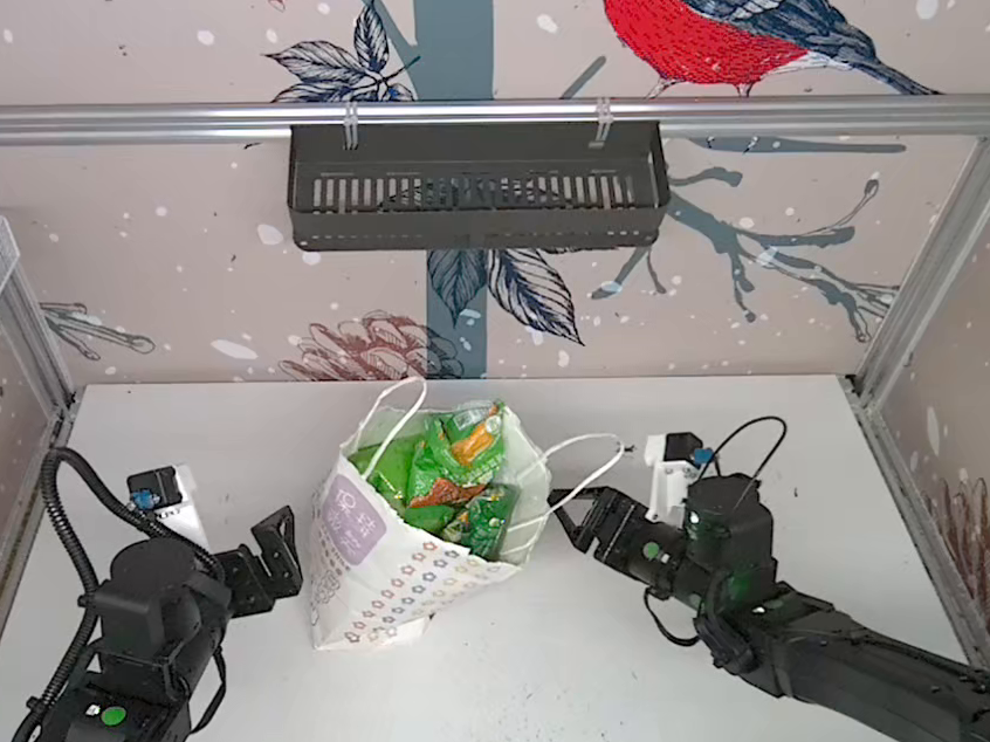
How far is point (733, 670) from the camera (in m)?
0.672
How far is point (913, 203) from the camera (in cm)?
105.3
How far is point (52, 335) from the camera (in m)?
1.194
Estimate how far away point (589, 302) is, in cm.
117.1
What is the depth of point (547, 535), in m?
0.836
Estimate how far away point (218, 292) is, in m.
1.132
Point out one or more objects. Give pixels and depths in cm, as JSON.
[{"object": "white patterned paper bag", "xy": [416, 506], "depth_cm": 87.5}, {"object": "green orange snack packet", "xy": [466, 451], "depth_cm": 88.3}, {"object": "black hanging wire basket", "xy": [410, 187], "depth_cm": 107.6}]
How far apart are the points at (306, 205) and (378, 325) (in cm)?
27.9
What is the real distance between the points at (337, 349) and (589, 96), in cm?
48.1
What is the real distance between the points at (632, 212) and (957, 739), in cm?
64.1
